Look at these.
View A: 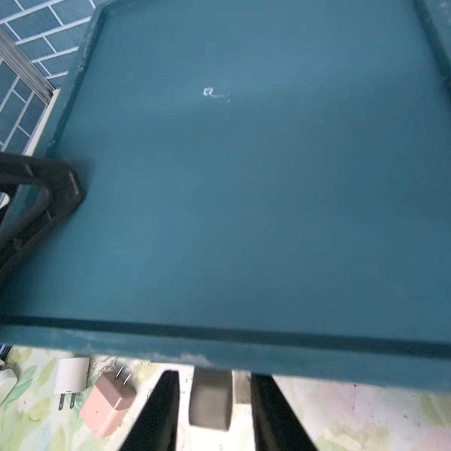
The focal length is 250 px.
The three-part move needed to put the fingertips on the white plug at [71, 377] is 15.6 cm to the left, 18.0 cm down and 12.6 cm forward.
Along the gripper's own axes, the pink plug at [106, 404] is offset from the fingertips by 10.6 cm to the left, 18.2 cm down and 10.0 cm forward.
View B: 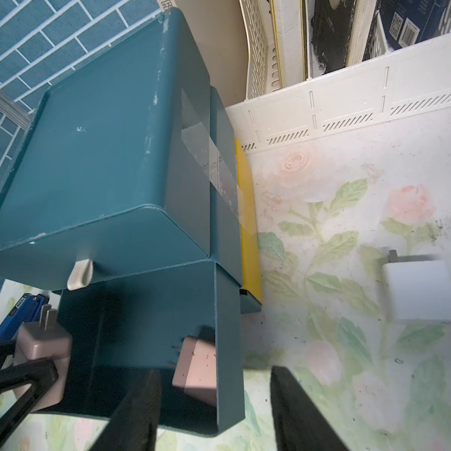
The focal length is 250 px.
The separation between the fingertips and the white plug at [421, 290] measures 23.7 cm.
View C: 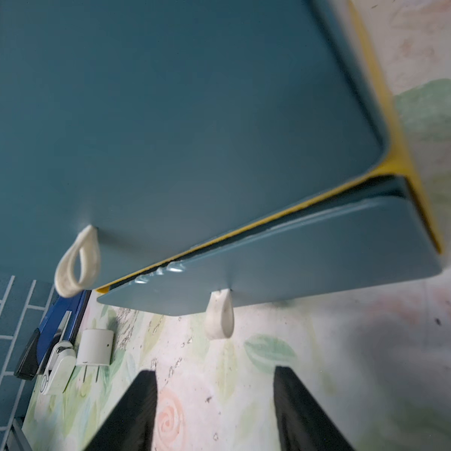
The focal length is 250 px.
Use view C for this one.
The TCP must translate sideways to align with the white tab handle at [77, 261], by 4.5 cm to the left.
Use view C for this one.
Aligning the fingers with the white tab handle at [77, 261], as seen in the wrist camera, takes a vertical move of 4.0 cm up.
